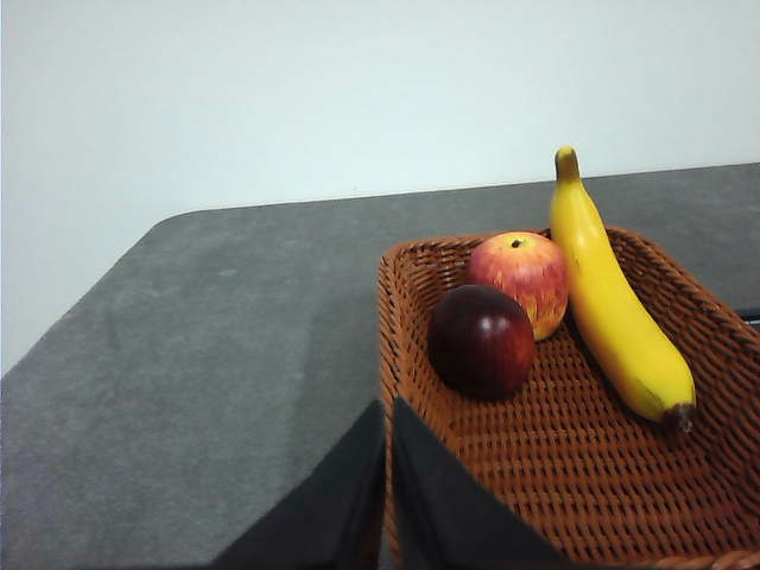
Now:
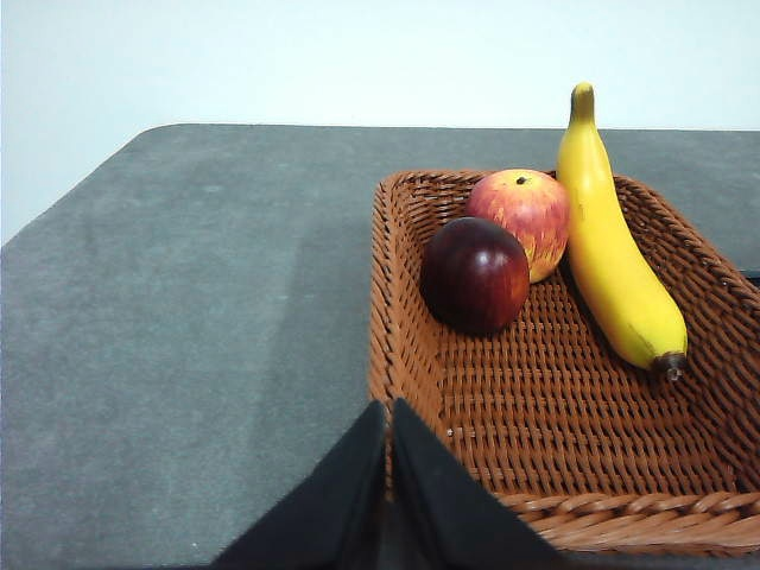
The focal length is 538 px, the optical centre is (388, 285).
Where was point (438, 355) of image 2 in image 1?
[453, 423]
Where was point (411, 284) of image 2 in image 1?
[419, 354]
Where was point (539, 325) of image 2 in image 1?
[551, 384]
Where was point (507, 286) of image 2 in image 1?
[512, 350]
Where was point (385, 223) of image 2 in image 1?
[389, 297]
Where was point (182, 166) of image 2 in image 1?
[196, 253]
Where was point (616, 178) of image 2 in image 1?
[610, 231]
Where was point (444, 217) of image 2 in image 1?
[448, 282]
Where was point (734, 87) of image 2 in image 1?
[721, 124]
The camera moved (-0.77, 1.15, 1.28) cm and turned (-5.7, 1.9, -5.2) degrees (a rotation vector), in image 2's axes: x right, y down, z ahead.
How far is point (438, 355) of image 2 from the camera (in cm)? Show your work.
In image 1: (453, 423)
Lens distortion: small
With the camera's turn undone = (453, 423) rotated by (5.7, -1.9, 5.2) degrees = (424, 371)
Parallax in y = 371 - 355 = 16 px
Pixels from centre = 371 - 285 = 86 px
Depth = (focal length * move down - pixels from centre * move ahead) / parallax = (538 * 1.15 - 86 * 1.28) / 16 = (618.7 - 110.08) / 16 = 508.62 / 16 = 31.8 cm
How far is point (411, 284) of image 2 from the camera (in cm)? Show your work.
In image 1: (419, 354)
Lens distortion: small
With the camera's turn undone = (419, 354) rotated by (5.7, -1.9, 5.2) degrees = (397, 302)
Parallax in y = 302 - 284 = 18 px
Pixels from centre = 302 - 285 = 17 px
Depth = (focal length * move down - pixels from centre * move ahead) / parallax = (538 * 1.15 - 17 * 1.28) / 18 = (618.7 - 21.76) / 18 = 596.94 / 18 = 33.2 cm
